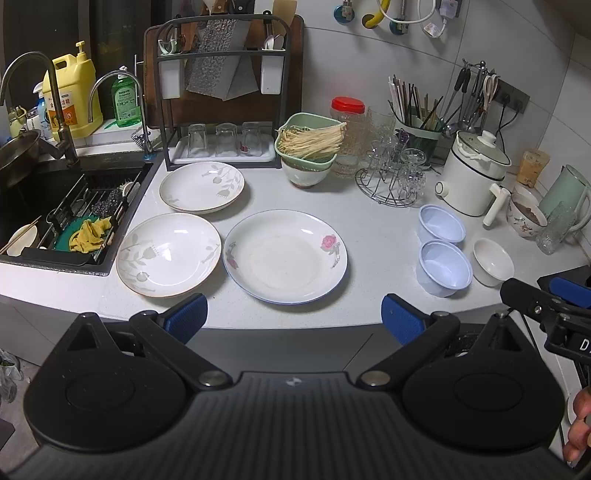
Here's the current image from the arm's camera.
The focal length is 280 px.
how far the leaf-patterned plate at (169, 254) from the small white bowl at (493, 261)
66.9 centimeters
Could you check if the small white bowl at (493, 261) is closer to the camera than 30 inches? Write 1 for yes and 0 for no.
1
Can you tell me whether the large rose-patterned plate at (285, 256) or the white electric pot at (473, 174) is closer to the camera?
The large rose-patterned plate
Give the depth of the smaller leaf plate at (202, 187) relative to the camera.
59.7 centimeters
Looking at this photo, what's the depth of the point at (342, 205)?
60.8 centimeters
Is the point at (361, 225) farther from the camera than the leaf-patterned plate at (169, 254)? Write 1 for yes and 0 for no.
1
